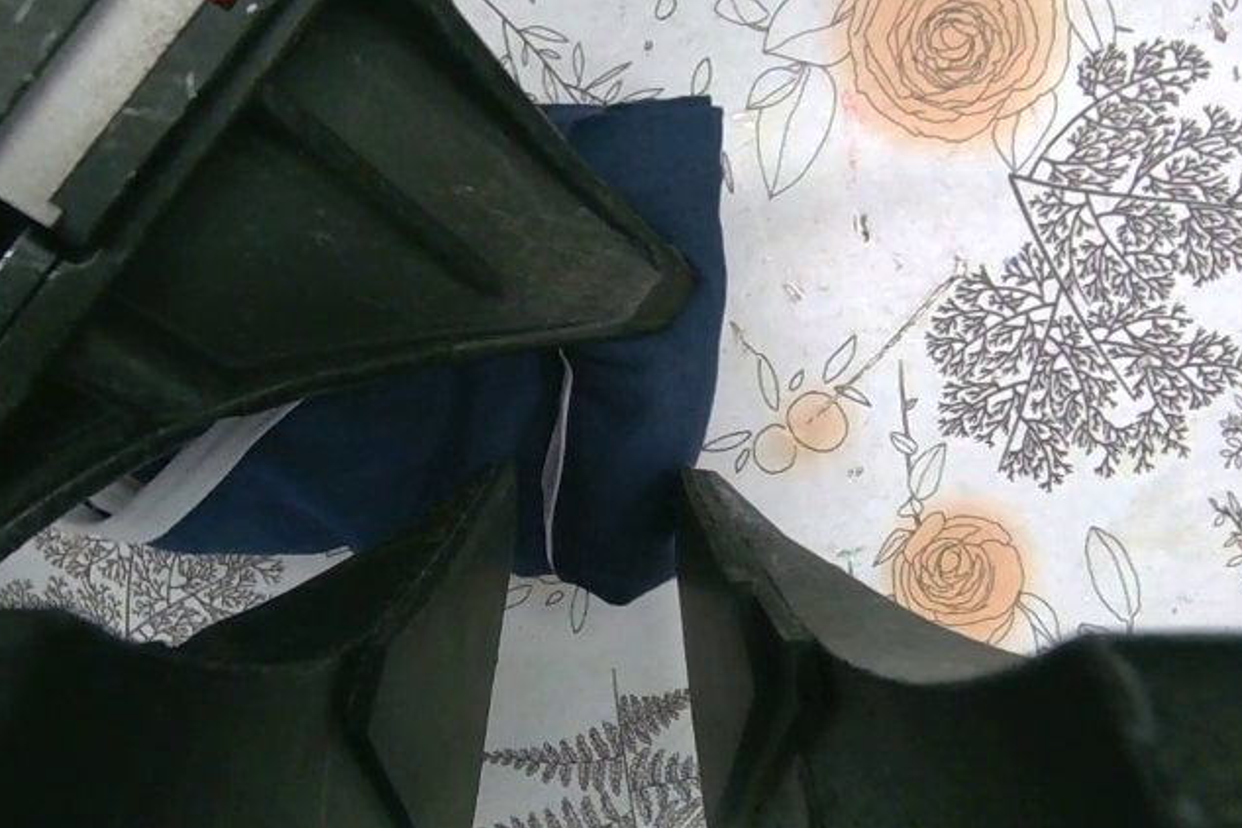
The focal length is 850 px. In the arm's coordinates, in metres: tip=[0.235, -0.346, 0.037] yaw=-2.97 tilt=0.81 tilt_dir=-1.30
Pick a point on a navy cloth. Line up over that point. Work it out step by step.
Navy cloth: pixel (371, 452)
Where the gripper would land: (591, 480)
Error right in the picture ≈ -0.045 m
Error up in the picture ≈ 0.004 m
Picture right, in the arm's axes = (cos(yaw), sin(yaw)) = (cos(-2.97), sin(-2.97)) = (-0.985, -0.171)
Picture up, in the arm's axes = (-sin(yaw), cos(yaw)) = (0.171, -0.985)
Move = error right × picture right + error up × picture up = -0.045 × (-0.985, -0.171) + 0.004 × (0.171, -0.985) = (0.045, 0.004) m
Target = tip + move = (0.235, -0.346) + (0.045, 0.004) = (0.280, -0.342) m
Distance to move = √(0.045² + 0.004²) = 0.045 m
Lined up already (within 0.02 m)? 0.045 ≥ 0.02, so no
